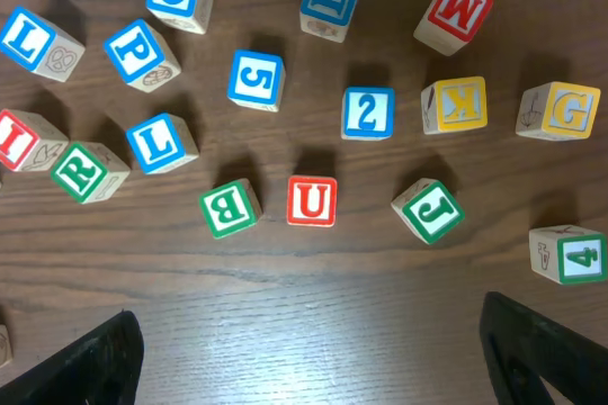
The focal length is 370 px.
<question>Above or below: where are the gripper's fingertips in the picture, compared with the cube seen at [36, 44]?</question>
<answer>Below.</answer>
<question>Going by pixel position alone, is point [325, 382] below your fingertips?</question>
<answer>Yes.</answer>
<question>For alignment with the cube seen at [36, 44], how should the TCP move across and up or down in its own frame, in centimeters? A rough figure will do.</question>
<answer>17 centimeters left, then 7 centimeters up.</answer>
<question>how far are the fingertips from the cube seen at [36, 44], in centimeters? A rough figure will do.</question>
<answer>About 25 centimeters.</answer>
